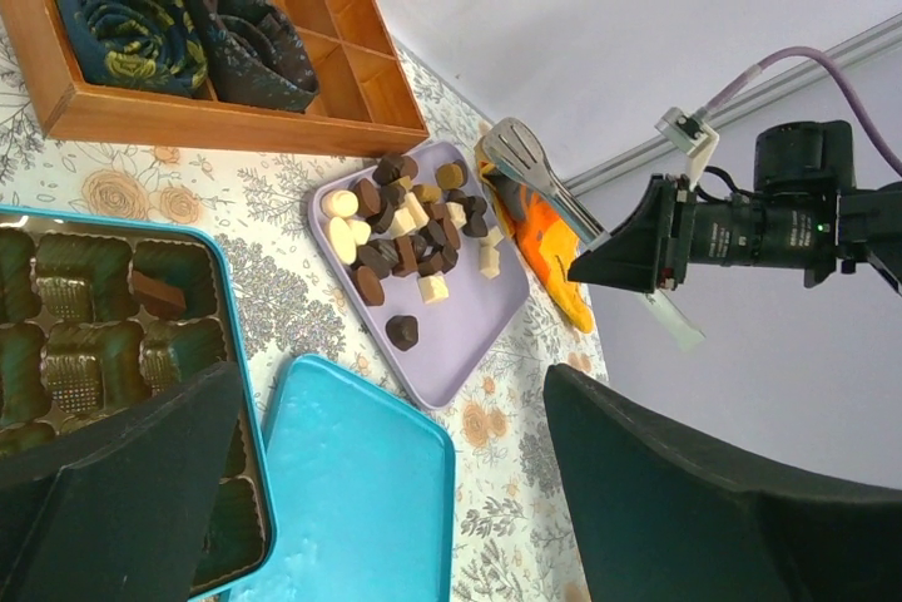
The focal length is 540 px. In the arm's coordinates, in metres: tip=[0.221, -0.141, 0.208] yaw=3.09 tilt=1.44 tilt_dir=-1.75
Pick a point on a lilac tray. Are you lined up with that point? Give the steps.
Lilac tray: pixel (462, 322)
Where the gripper would land if lowered straight down: (111, 480)
Offset right in the picture ≈ 0.303 m
Offset up in the picture ≈ 0.206 m
Picture right, in the arm's axes = (cos(yaw), sin(yaw)) = (cos(3.09), sin(3.09)) = (-0.999, 0.052)
Picture up, in the arm's axes = (-sin(yaw), cos(yaw)) = (-0.052, -0.999)
Move = offset right × picture right + offset up × picture up = 0.303 × (-0.999, 0.052) + 0.206 × (-0.052, -0.999) = (-0.313, -0.190) m
New position = tip + move = (0.221, -0.141) + (-0.313, -0.190) = (-0.092, -0.331) m
Distance to move = √((-0.313)² + (-0.190)²) = 0.366 m
Lined up (within 0.02 m)? 0.366 ≥ 0.02, so no
